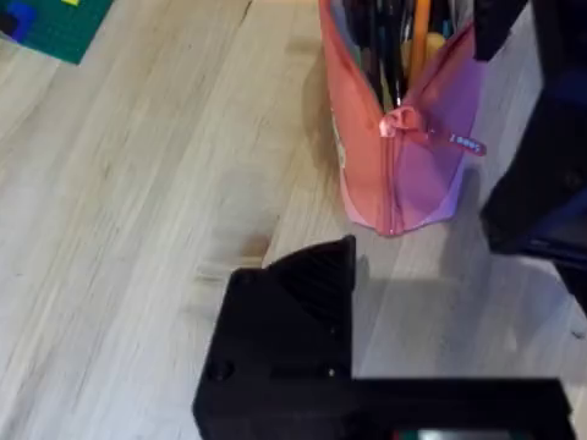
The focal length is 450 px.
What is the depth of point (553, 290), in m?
0.30
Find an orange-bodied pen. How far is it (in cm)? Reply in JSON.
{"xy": [417, 42], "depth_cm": 30.6}
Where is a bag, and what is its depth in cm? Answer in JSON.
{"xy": [404, 147], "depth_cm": 24.3}
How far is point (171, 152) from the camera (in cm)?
34.9
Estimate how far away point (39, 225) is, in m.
0.35
